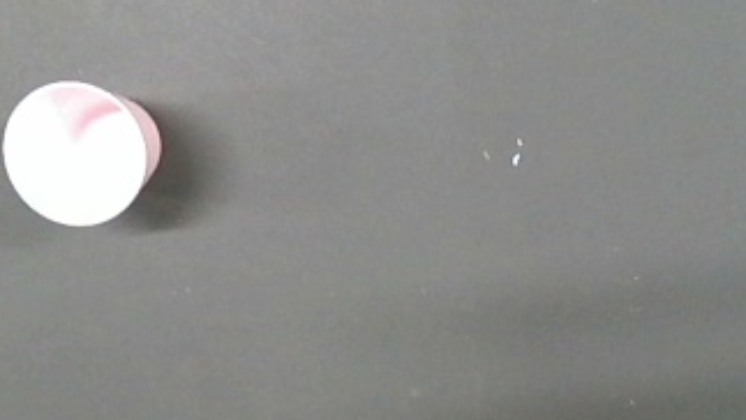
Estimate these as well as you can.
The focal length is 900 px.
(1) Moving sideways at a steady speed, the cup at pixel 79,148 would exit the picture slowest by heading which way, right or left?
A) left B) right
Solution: B
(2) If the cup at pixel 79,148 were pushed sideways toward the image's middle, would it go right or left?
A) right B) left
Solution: A
